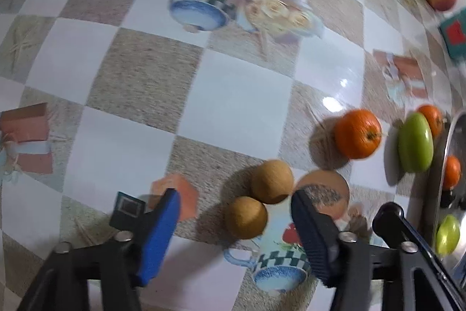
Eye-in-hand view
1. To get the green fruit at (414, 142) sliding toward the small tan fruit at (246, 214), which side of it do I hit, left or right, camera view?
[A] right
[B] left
A
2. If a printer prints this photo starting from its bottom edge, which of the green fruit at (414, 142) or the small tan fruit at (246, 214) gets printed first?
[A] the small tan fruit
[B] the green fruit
A
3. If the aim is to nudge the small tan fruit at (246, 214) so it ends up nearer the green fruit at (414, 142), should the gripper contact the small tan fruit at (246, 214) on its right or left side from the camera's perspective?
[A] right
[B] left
B
